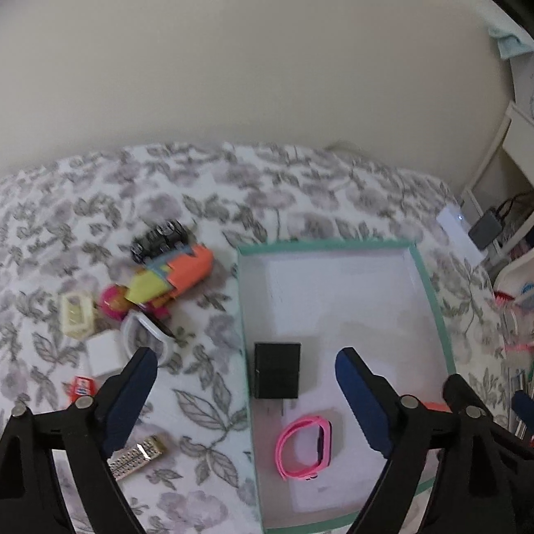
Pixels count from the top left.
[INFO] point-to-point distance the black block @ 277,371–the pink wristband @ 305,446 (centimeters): 8
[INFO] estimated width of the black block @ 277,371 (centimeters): 4
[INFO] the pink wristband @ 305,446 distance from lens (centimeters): 20
